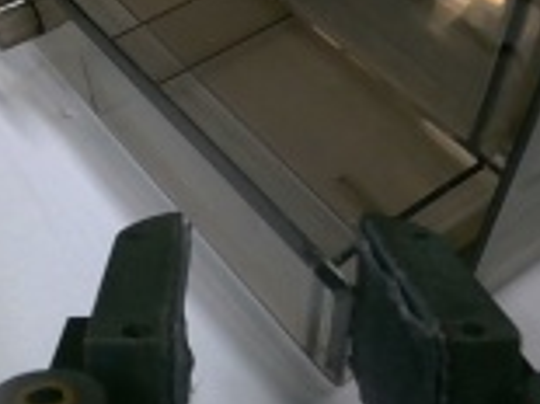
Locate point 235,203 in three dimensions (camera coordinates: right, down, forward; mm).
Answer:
(-5, 0, 113)

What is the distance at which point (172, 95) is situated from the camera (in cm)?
17.2

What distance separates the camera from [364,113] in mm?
167

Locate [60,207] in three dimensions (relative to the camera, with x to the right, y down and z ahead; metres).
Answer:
(-0.044, 0.001, 0.154)

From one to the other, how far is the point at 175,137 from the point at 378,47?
0.116ft

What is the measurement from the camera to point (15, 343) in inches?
5.31

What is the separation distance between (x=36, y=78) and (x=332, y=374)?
0.333 feet

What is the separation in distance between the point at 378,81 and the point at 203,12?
0.047m

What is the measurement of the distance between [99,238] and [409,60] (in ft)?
0.231

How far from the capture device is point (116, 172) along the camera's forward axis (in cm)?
16.0

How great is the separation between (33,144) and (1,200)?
16mm

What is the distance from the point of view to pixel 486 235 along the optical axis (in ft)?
0.373

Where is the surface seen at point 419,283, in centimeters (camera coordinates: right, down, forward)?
(1.5, 0.9, 8.0)

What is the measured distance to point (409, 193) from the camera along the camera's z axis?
0.506 feet

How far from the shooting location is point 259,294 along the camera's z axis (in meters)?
0.137

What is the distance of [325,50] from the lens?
17.9 centimetres

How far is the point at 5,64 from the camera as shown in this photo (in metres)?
0.181

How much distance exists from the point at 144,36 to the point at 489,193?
103mm
